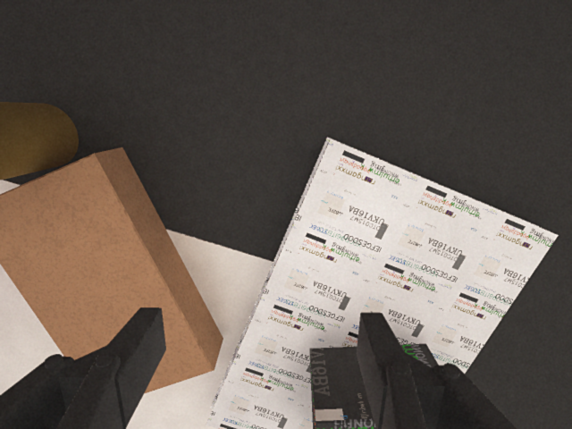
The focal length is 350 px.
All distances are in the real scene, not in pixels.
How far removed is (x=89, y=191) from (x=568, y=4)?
0.269m

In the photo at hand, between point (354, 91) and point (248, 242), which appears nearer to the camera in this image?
point (354, 91)

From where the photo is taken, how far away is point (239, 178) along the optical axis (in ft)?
0.690

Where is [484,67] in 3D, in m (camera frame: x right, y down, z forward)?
(0.110, -0.081, 0.191)

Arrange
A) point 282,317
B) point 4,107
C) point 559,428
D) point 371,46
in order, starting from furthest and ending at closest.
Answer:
point 559,428
point 282,317
point 371,46
point 4,107

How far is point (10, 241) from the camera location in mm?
187

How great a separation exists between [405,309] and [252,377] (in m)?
0.110

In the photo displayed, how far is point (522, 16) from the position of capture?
184mm

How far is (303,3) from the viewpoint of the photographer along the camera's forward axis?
0.600ft

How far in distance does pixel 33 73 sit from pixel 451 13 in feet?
0.761

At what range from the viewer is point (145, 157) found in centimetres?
20.7

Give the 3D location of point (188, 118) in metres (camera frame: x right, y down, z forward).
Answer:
(-0.057, -0.056, 0.200)

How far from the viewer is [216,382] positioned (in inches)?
9.94

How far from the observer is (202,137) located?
20.3 centimetres

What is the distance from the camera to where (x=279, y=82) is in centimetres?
19.4

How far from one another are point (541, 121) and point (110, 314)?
272 mm

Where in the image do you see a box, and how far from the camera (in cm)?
(103, 264), 19.0 cm

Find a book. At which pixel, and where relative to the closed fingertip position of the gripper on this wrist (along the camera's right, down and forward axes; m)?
(373, 264), offset (0.062, -0.016, 0.072)

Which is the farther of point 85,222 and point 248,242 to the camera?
point 248,242
